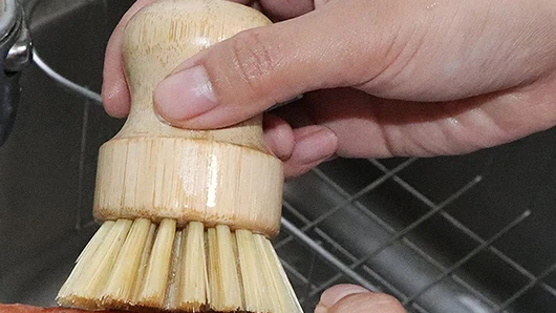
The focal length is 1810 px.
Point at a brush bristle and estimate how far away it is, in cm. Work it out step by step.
Pixel: (179, 271)
Edges: (75, 267), (289, 279)
Size in pixels = √((289 - 75)² + (279 - 267)²) = 214 px
Actual size ≈ 5.9 cm
Depth = focal length × actual size / size in pixels = 1810 × 5.9 / 214 = 49.9 cm
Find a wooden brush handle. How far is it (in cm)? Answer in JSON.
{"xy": [177, 153], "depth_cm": 48.6}
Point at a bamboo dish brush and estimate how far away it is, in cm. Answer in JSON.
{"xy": [184, 190], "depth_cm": 48.5}
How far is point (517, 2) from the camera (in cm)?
53.9
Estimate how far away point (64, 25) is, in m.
0.632
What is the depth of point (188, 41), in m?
0.504
